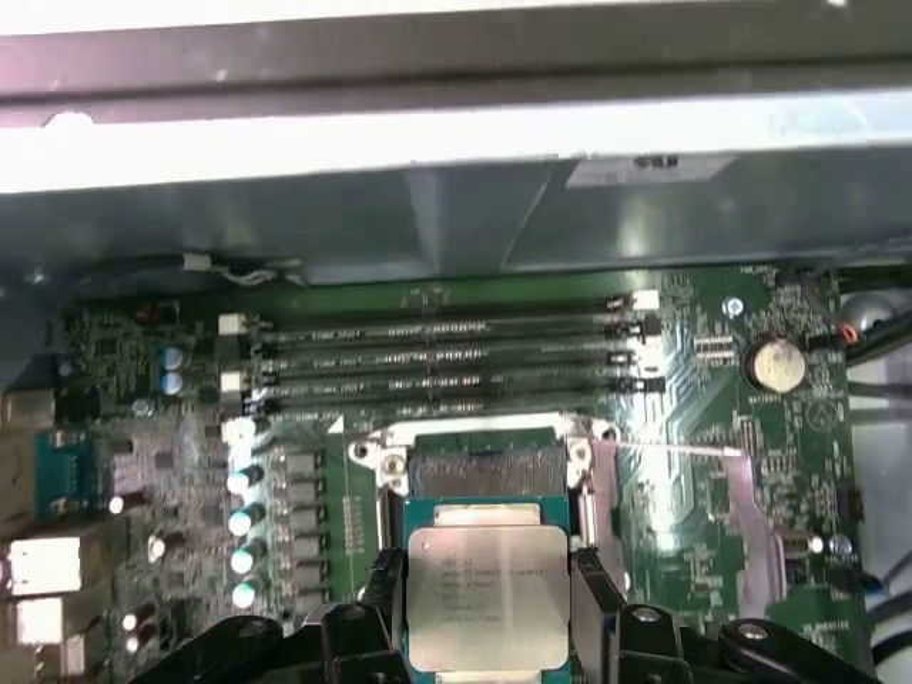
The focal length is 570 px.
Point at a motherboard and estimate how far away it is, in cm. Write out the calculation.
Pixel: (223, 419)
Opposite edges: (36, 485), (851, 461)
Size in pixels = √((851 - 36)² + (485 - 461)²) = 815 px
Physical size ≈ 30.6 cm
Depth = focal length · physical size / size in pixels = 570 · 30.6 / 815 = 21.4 cm
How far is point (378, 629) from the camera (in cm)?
10.3
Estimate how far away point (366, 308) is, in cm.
21.5
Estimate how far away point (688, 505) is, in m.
0.22
